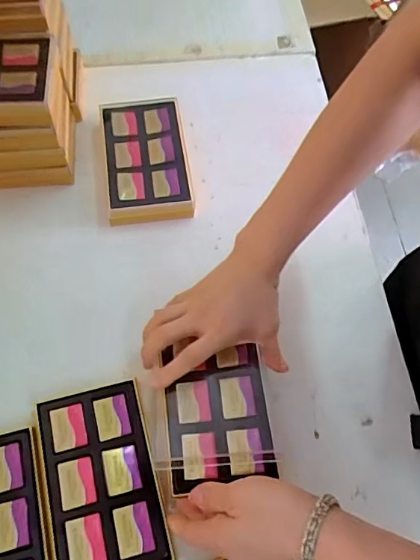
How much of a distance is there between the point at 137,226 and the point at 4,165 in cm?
17.9

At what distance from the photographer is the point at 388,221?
4.862ft

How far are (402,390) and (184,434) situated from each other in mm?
237

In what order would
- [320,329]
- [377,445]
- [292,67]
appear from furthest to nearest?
1. [292,67]
2. [320,329]
3. [377,445]

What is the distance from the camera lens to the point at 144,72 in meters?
0.691

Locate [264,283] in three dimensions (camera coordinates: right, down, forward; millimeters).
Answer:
(48, 3, 427)

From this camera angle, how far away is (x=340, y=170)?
394mm

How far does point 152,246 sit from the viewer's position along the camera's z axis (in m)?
0.565

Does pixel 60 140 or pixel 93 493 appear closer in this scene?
pixel 93 493

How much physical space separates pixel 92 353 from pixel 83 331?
30 millimetres

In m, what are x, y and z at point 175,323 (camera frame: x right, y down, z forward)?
(-0.034, 0.041, 0.439)

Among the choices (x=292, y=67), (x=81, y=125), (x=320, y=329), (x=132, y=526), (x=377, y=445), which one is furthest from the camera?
(x=292, y=67)

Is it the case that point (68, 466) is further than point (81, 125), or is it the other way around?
point (81, 125)

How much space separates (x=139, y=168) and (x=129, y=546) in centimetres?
40.6

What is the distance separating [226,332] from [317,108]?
1.341ft

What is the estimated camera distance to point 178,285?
1.836 ft

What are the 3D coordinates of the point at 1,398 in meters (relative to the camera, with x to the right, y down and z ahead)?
(-0.220, 0.124, 0.470)

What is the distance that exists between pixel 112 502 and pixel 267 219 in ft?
0.952

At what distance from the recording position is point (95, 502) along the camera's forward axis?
0.411 m

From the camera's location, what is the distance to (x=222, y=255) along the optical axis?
0.567 meters

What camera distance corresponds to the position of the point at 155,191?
557mm

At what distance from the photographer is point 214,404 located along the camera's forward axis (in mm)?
454

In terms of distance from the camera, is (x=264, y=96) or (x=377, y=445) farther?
(x=264, y=96)
